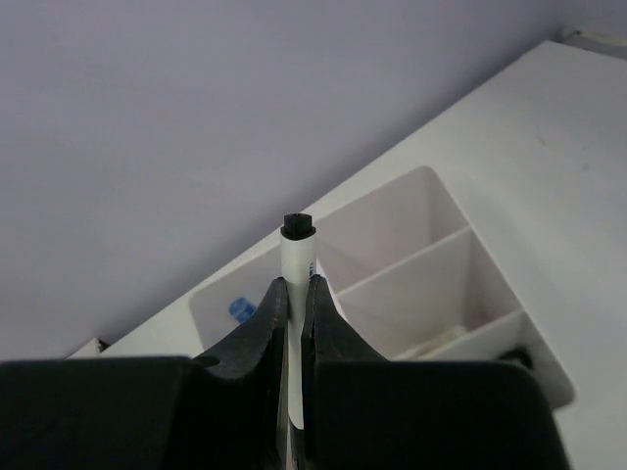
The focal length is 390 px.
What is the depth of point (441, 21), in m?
0.42
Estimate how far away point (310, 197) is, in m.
0.49
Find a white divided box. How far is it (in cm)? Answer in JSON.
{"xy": [409, 273], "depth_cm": 23.7}
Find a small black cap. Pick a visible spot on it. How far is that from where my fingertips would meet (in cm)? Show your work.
Where the fingertips would meet: pixel (301, 288), depth ≈ 14.9 cm
Small black cap: pixel (297, 227), depth ≈ 13.2 cm
Ahead = object depth − fingertip depth = 13.2 − 14.9 = -1.7 cm
Right of the fingertips ≈ -0.1 cm
Down from the fingertips ≈ -2.3 cm
Straight-line distance = √(ahead² + right² + down²) = √((-1.7)² + (-0.1)² + (-2.3)²) = 2.9 cm
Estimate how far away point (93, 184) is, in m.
0.38
